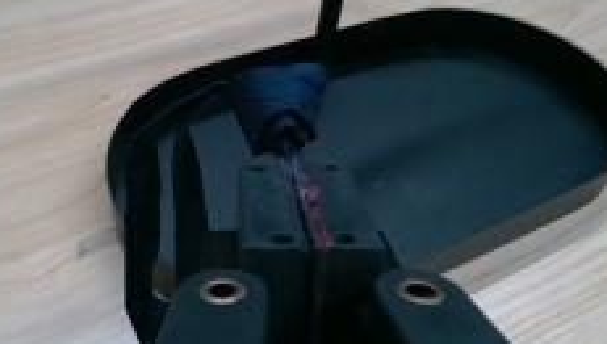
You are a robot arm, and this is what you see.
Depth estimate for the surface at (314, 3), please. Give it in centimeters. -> about 43.4cm
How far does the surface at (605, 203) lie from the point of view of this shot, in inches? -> about 12.7in
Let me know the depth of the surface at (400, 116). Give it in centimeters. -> about 34.7cm
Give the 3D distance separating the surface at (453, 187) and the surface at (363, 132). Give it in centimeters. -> about 5.8cm
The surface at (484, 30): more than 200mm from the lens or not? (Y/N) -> Y
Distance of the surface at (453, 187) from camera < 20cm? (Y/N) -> N
